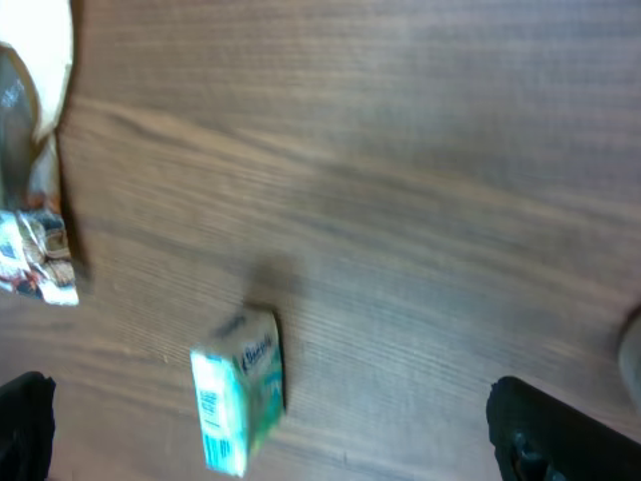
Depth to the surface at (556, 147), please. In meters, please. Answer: 0.181m.
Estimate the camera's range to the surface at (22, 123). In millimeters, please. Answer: The depth is 227mm.
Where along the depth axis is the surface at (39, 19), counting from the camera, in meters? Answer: Roughly 0.212m.
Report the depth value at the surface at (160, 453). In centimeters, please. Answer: That's 31.8cm.
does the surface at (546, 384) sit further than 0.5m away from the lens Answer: No.
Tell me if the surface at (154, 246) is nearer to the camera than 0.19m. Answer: No.
